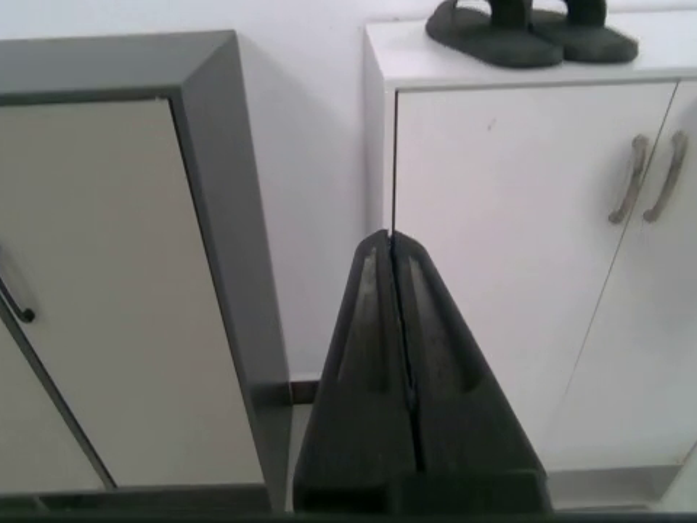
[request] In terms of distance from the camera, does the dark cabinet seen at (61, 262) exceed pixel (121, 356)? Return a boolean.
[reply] false
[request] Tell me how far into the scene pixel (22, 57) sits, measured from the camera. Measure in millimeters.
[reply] Around 581 millimeters.
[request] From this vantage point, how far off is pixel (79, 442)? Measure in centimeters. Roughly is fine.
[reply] It's about 77 centimeters away.
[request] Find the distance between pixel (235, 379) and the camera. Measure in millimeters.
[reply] Somewhere near 686 millimeters.
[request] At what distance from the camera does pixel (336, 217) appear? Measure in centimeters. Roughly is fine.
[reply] 90 centimeters, roughly.
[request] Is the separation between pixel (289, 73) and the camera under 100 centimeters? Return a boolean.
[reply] true
